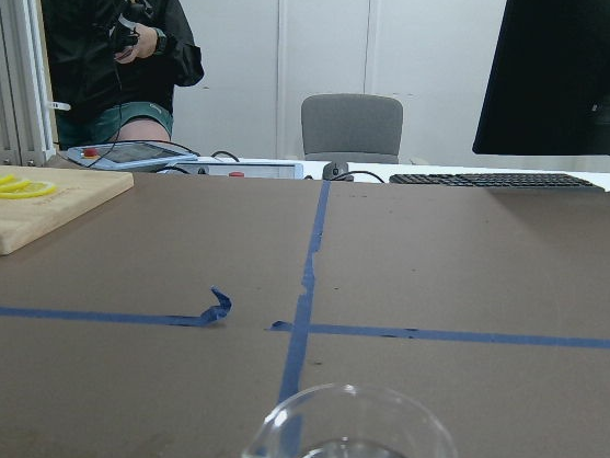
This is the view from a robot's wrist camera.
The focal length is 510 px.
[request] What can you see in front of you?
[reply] I see a brown tabletop marked with blue tape, with a clear glass container close to me, a wooden board with yellow rings on the left, and a person, a grey chair, a keyboard and a monitor at the back.
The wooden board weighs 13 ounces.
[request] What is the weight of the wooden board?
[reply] 13 ounces
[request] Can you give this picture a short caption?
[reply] Taped brown tabletop in a workspace
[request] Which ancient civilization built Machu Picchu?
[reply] The Inca
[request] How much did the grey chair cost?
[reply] I can't tell from the photo.
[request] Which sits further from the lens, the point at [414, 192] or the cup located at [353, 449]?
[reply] the point at [414, 192]
